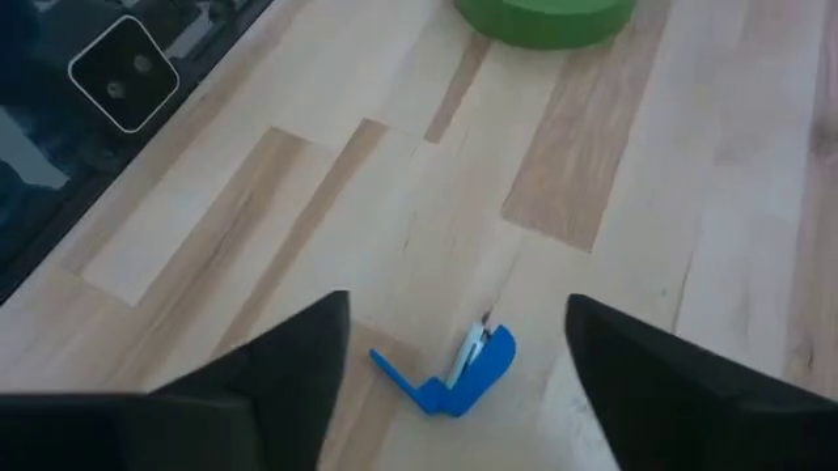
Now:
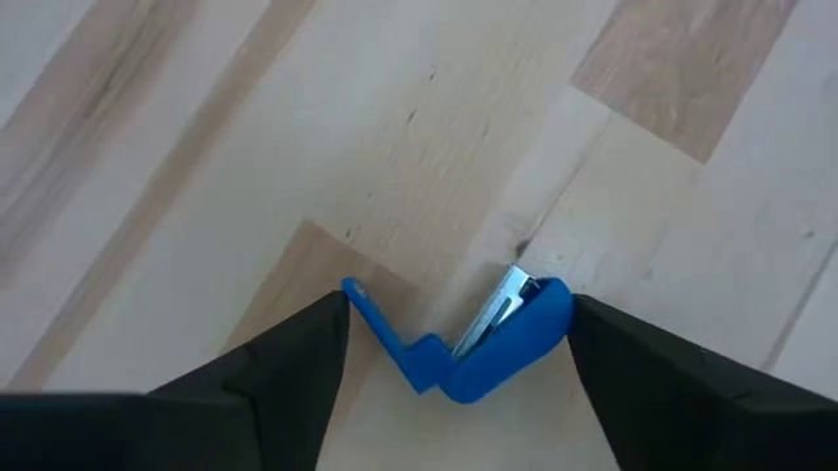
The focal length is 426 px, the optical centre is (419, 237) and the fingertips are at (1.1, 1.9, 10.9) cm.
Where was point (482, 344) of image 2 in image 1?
[463, 376]
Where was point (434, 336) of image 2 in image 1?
[435, 378]
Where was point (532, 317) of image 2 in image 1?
[493, 350]
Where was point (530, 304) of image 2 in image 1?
[487, 345]
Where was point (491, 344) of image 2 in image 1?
[468, 375]
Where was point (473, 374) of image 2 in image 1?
[460, 397]
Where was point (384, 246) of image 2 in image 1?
[397, 327]
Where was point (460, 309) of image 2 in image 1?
[450, 359]
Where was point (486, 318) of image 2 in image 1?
[462, 359]
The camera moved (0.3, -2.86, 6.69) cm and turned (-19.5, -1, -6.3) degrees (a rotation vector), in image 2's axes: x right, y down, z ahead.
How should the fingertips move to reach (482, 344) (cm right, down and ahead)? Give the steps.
Match in image 1: (463, 376)
Lens distortion: small
Corrected for the turn = (463, 376) rotated by (19.5, 1, 6.3) degrees = (461, 231)
Shift in y = 231 - 344 = -113 px
Pixels from centre = 231 - 237 = -6 px
Depth = (focal length · move down - pixels from centre · move ahead) / shift = (426 · (-2.86) - (-6) · 6.69) / (-113) = (-1218.36 - (-40.14)) / (-113) = -1178.22 / (-113) = 10.4 cm
Right of the camera = (x - centre x) · depth / focal length = (482 - 419) · 10.4 / 426 = 1.5 cm
Down from the camera = (y - centre y) · depth / focal length = (344 - 237) · 10.4 / 426 = 2.6 cm
Offset = (right, down, depth) - fingertips = (1.5, 2.6, 10.4) - (1.1, 1.9, 10.9) = (0.4, 0.7, -0.5) cm
If I closed now, would that point be between the fingertips? yes
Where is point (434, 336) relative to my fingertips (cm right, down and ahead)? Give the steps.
Match in image 1: (435, 378)
Lens distortion: small
Corrected for the turn = (435, 378) rotated by (19.5, 1, 6.3) degrees = (434, 230)
Shift in y = 230 - 336 = -106 px
Pixels from centre = 230 - 237 = -7 px
Depth = (focal length · move down - pixels from centre · move ahead) / shift = (426 · (-2.86) - (-7) · 6.69) / (-106) = (-1218.36 - (-46.83)) / (-106) = -1171.53 / (-106) = 11.1 cm
Right of the camera = (x - centre x) · depth / focal length = (434 - 419) · 11.1 / 426 = 0.4 cm
Down from the camera = (y - centre y) · depth / focal length = (336 - 237) · 11.1 / 426 = 2.6 cm
Offset = (right, down, depth) - fingertips = (0.4, 2.6, 11.1) - (1.1, 1.9, 10.9) = (-0.7, 0.7, 0.2) cm
If I closed now, would that point be between the fingertips? yes
